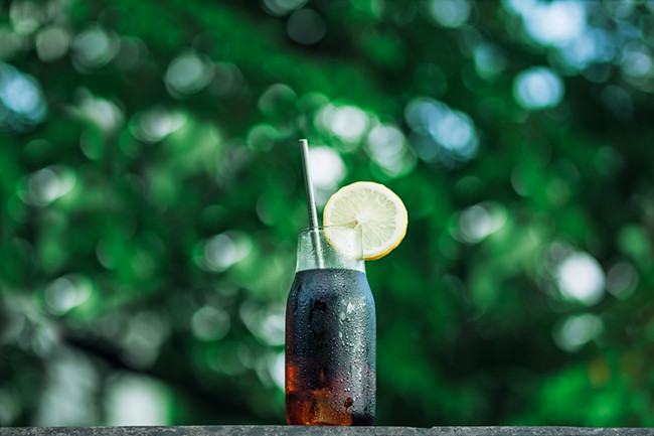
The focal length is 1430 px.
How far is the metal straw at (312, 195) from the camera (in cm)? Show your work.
Endpoints: (304, 138), (319, 266)
Real span ~ 10.5 cm
Apparent span = sqrt((319 - 304)**2 + (266 - 138)**2) = 129 px
Depth = focal length * real span / apparent span = 1430 * 10.5 / 129 = 116.4 cm
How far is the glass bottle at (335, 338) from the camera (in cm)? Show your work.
Endpoints: (330, 228), (330, 425)
Real span ~ 15.4 cm
Apparent span = 425 - 228 = 197 px
Depth = focal length * real span / apparent span = 1430 * 15.4 / 197 = 111.8 cm
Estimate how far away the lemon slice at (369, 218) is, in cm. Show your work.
Endpoints: (336, 191), (400, 243)
Real span ~ 7.0 cm
Apparent span = sqrt((400 - 336)**2 + (243 - 191)**2) = 82 px
Depth = focal length * real span / apparent span = 1430 * 7.0 / 82 = 122.1 cm
